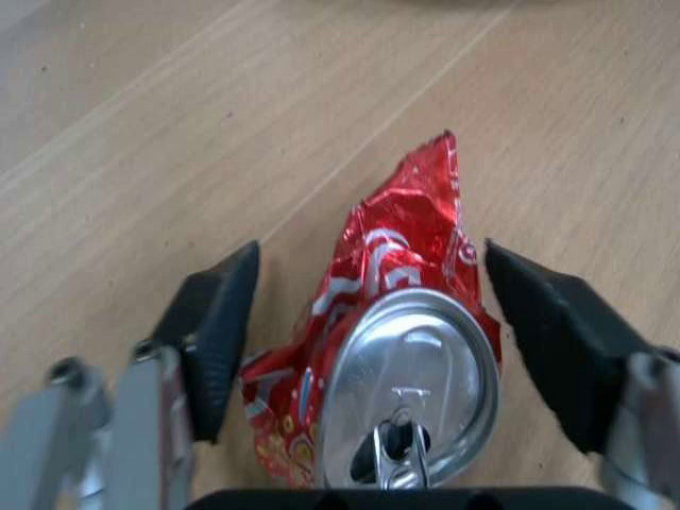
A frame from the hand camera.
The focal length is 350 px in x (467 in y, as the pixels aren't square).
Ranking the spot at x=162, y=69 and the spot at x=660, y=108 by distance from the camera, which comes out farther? The spot at x=162, y=69.
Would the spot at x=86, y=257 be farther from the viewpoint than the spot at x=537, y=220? Yes.
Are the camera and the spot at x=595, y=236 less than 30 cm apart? Yes.
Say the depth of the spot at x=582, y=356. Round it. Approx. 8 cm.
